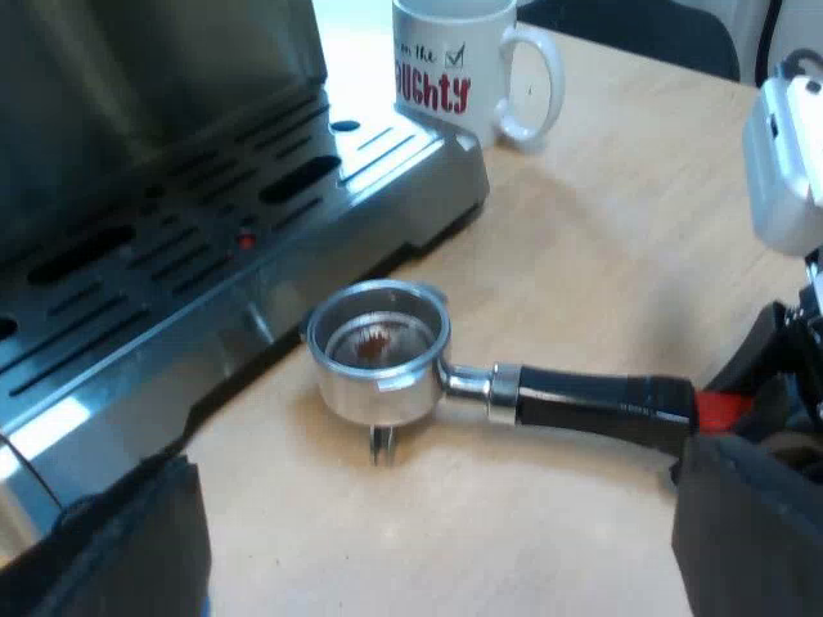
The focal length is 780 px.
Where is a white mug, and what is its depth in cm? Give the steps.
Pixel: (457, 64)
Endpoints: (395, 76), (562, 76)
Span in the image = 562 - 395 = 167 px
Physical span ≈ 11.2 cm
Depth = focal length × physical span / span in the image = 780 × 11.2 / 167 = 52.3 cm
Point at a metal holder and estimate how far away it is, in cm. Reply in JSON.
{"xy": [382, 350], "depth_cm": 33.9}
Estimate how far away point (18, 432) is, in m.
0.29
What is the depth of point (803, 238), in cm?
25.4
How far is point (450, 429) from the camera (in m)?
0.36
